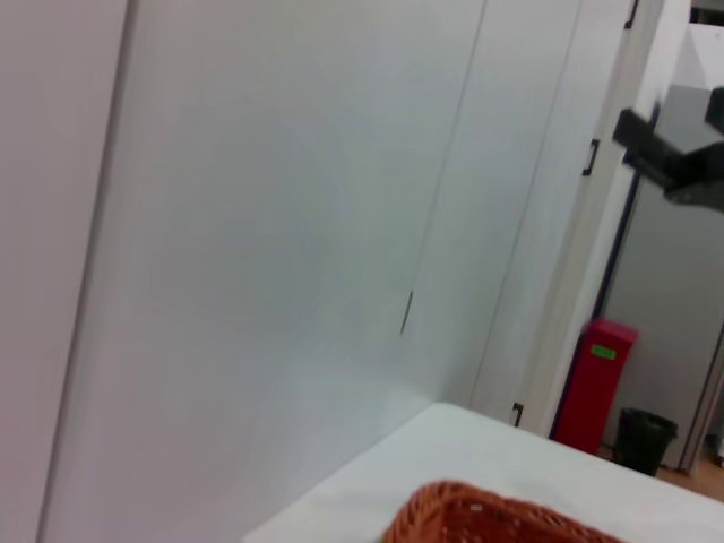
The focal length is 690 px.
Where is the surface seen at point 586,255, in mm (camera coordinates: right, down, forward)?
(456, -38, 1362)

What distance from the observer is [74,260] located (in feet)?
0.874

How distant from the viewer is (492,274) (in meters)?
0.869

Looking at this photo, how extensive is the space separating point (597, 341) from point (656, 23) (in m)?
0.944

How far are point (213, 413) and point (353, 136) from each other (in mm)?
196

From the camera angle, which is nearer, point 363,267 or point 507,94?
point 363,267

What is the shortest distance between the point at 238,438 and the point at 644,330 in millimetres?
1854

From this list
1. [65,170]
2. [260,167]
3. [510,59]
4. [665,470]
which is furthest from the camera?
[665,470]

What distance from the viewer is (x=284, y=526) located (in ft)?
1.599

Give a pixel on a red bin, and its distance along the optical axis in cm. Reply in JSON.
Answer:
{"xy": [594, 386], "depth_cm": 197.9}

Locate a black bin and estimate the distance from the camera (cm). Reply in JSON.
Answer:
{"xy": [645, 439], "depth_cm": 183.0}

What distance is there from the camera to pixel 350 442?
0.592m

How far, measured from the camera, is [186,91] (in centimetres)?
29.8

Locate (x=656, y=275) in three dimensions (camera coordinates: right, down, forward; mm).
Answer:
(871, 3, 2004)

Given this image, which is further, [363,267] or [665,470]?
[665,470]

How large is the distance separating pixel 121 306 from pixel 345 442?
328 mm

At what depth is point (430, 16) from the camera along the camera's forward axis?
507 millimetres

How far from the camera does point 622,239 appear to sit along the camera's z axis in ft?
6.607

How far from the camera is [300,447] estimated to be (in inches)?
19.78
